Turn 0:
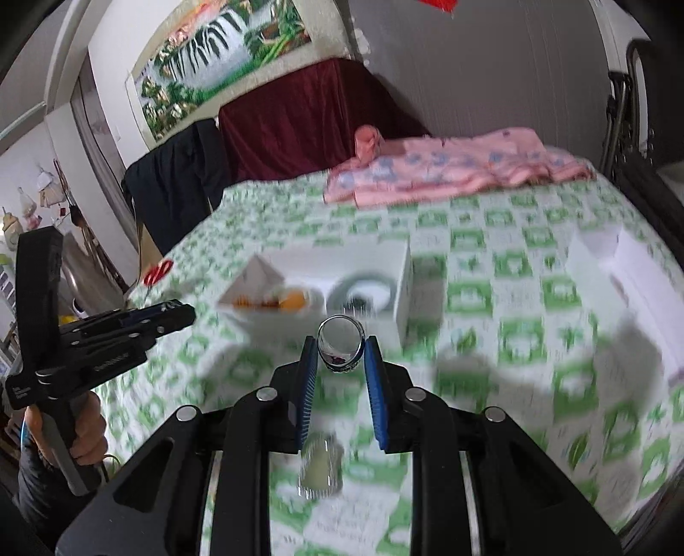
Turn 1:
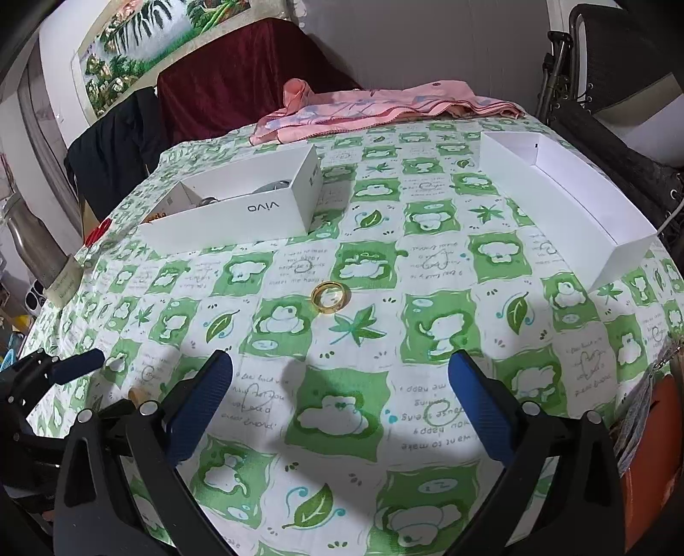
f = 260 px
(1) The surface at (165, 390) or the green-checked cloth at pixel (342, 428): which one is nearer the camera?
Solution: The green-checked cloth at pixel (342, 428).
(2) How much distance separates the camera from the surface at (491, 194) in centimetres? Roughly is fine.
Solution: 20 centimeters.
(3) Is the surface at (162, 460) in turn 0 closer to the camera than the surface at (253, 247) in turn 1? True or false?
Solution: True.
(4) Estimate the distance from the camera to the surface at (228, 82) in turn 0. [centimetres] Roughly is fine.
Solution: 68 centimeters.
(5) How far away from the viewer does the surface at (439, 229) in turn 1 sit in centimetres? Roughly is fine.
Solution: 18 centimeters.
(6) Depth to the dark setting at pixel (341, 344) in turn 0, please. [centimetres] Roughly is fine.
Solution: 13 centimeters.
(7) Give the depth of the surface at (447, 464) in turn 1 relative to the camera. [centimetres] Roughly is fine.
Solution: 9 centimeters.
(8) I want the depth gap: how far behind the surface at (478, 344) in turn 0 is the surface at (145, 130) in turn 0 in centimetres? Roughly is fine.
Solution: 77 centimeters.
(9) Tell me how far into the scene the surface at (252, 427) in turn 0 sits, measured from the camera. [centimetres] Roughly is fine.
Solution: 6 centimeters.
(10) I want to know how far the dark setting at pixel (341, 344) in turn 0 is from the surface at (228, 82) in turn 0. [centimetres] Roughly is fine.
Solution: 101 centimeters.
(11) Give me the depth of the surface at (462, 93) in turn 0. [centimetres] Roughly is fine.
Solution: 53 centimeters.
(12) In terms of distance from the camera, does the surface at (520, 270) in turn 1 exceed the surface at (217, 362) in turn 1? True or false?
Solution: True.
